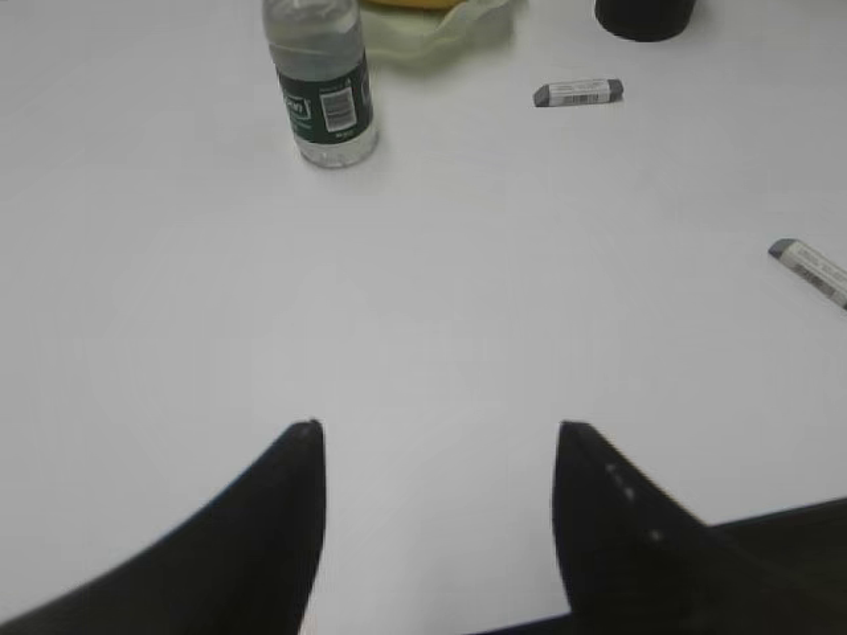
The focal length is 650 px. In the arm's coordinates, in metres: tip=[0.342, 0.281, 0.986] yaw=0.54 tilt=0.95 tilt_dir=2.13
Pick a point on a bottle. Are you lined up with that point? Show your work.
Bottle: at (315, 42)
Going straight down, the gripper lands at: (441, 630)
Gap right in the picture ≈ -0.073 m
Gap up in the picture ≈ 0.302 m
Picture right, in the arm's axes = (cos(yaw), sin(yaw)) = (cos(0.54), sin(0.54)) = (0.858, 0.514)
Picture up, in the arm's axes = (-sin(yaw), cos(yaw)) = (-0.514, 0.858)
Move = gap right · picture right + gap up · picture up = -0.073 · (0.858, 0.514) + 0.302 · (-0.514, 0.858) = (-0.218, 0.222) m
Goal = tip + move = (0.342, 0.281) + (-0.218, 0.222) = (0.124, 0.503) m
Length of the move = √((-0.218)² + 0.222²) = 0.311 m
Lined up (within 0.02 m)? 0.311 ≥ 0.02, so no
